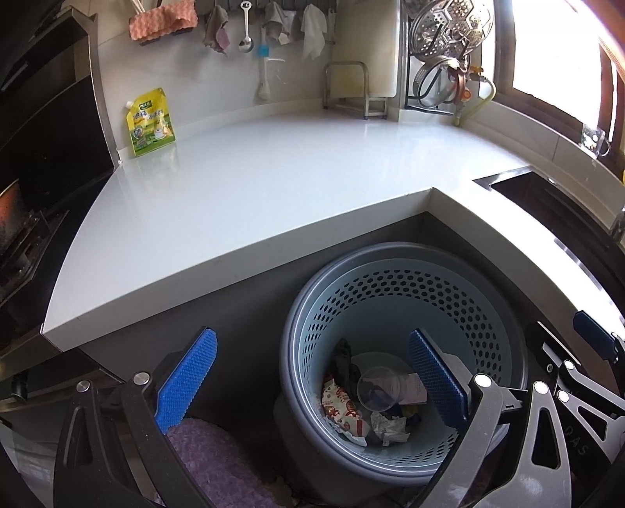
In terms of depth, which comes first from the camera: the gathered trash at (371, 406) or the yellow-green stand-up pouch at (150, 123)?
The gathered trash is nearer.

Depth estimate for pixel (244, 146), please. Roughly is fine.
Around 0.39 metres.

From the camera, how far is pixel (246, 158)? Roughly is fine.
That's 0.34 metres.

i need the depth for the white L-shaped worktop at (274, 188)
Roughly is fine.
Roughly 0.26 metres.

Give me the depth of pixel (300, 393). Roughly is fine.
I'd estimate 0.17 metres.

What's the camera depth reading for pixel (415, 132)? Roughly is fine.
0.48 metres.

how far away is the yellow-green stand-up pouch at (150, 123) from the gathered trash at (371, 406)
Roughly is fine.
Around 0.83 metres.

